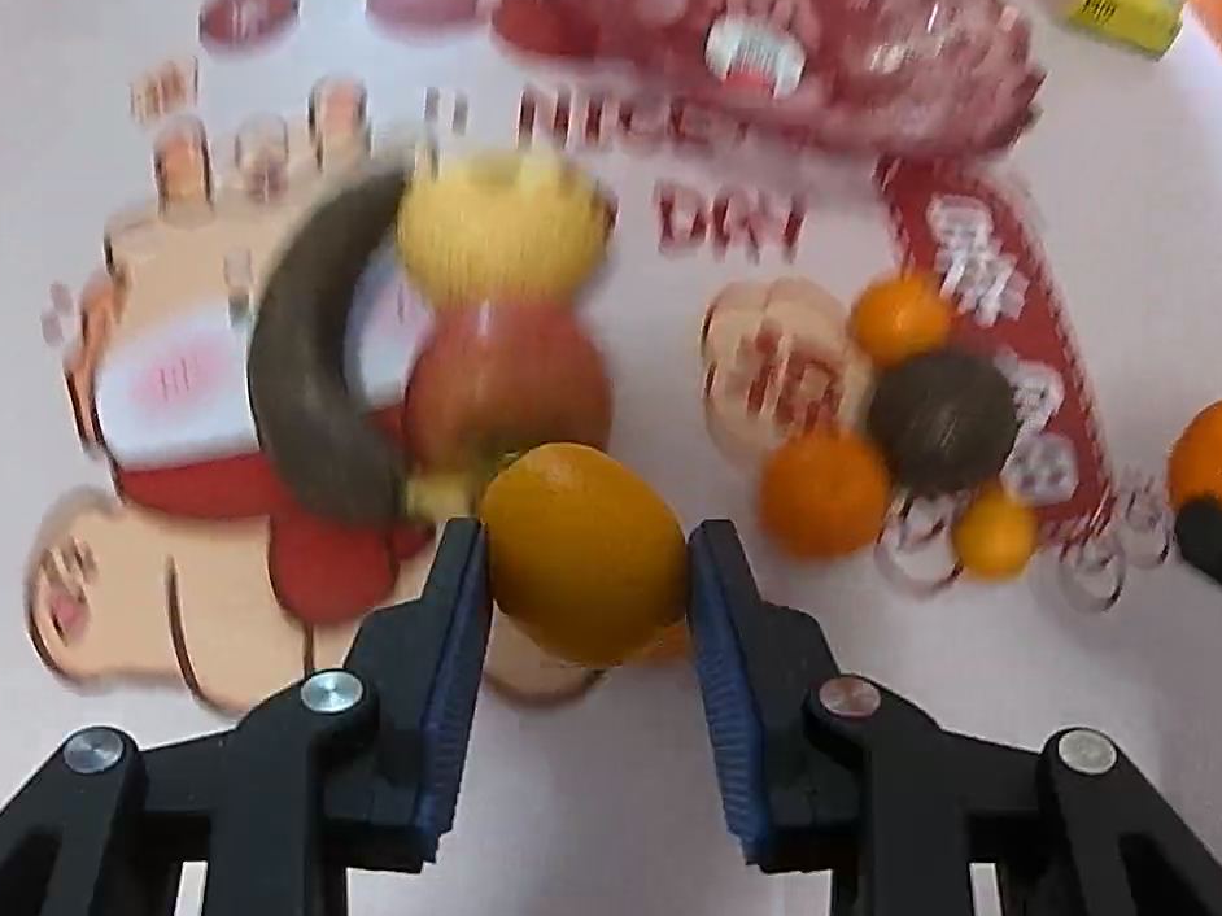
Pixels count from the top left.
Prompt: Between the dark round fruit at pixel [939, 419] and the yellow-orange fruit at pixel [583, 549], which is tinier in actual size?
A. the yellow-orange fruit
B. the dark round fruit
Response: A.

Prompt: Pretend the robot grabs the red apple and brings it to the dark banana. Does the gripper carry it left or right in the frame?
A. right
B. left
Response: B.

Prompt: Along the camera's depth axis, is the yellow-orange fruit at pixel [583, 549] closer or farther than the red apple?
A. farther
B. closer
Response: B.

